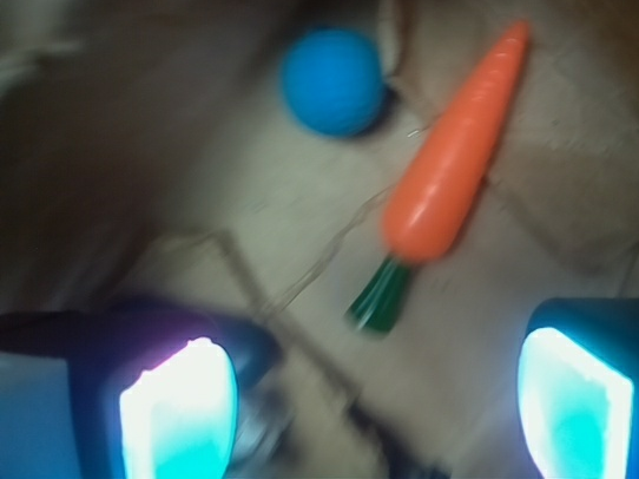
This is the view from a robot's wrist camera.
The physical width of the short dark green stem comes out to 16 mm.
The distance between the camera and the carrot comes out to 139 mm.
The span of the short dark green stem along its longest direction is 31 mm.
As the crow flies, the blue ball at x=334, y=81 to the carrot at x=455, y=165 is 51 mm.
